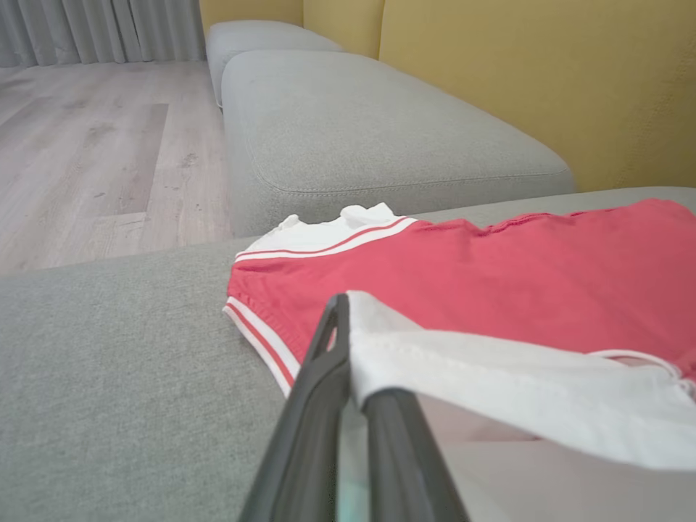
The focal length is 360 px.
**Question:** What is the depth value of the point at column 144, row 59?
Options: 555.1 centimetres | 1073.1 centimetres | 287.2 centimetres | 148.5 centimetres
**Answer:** 287.2 centimetres

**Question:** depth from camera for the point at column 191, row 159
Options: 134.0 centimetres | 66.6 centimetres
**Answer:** 134.0 centimetres

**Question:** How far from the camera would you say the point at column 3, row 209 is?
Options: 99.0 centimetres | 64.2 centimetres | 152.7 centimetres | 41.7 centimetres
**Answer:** 99.0 centimetres

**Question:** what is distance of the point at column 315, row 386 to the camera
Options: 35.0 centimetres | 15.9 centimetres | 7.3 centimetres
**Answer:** 7.3 centimetres

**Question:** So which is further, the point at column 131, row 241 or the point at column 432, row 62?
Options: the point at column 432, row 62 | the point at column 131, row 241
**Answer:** the point at column 432, row 62

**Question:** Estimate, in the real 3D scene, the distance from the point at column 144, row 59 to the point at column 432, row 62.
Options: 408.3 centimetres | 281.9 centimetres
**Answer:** 281.9 centimetres

